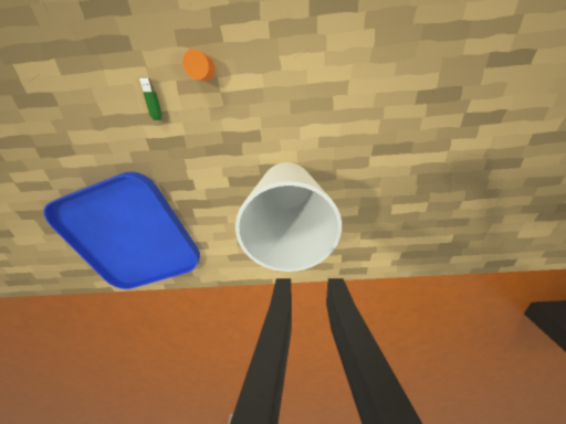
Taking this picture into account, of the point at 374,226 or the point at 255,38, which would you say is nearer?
the point at 255,38

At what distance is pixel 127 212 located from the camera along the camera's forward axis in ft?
0.962

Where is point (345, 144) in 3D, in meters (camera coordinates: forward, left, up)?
(0.253, -0.072, 0.078)

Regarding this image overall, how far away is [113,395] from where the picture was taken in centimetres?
187.9

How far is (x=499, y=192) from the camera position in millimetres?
281

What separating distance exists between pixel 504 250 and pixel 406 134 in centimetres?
24.8

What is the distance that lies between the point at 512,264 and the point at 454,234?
120 mm

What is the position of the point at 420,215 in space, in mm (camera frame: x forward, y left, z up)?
(297, -186, -5)

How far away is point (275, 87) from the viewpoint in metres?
0.227

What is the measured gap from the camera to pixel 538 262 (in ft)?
1.095

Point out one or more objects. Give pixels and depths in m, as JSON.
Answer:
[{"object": "cup", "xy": [287, 221], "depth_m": 0.266}, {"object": "plug", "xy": [152, 99], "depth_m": 0.223}, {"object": "cap", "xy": [198, 65], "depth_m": 0.200}, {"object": "tray", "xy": [124, 231], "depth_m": 0.307}]

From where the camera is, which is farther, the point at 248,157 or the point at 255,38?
the point at 248,157

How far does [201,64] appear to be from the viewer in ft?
0.655

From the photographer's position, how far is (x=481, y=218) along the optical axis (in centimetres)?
29.8

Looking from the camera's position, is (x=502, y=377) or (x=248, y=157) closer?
(x=248, y=157)

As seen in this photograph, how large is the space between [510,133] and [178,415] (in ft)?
9.706

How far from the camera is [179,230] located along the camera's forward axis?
296 millimetres

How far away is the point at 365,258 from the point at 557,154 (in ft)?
0.829
